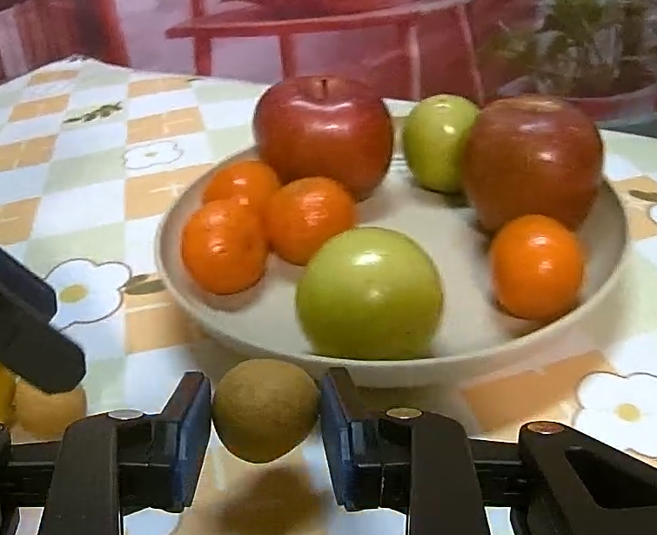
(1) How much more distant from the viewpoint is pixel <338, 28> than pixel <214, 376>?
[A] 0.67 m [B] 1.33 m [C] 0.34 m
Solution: [A] 0.67 m
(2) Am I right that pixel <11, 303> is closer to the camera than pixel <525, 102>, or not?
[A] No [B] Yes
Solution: [B] Yes
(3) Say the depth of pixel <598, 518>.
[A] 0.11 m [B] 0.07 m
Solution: [B] 0.07 m
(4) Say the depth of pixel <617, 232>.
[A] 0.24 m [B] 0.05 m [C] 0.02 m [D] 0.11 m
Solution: [A] 0.24 m
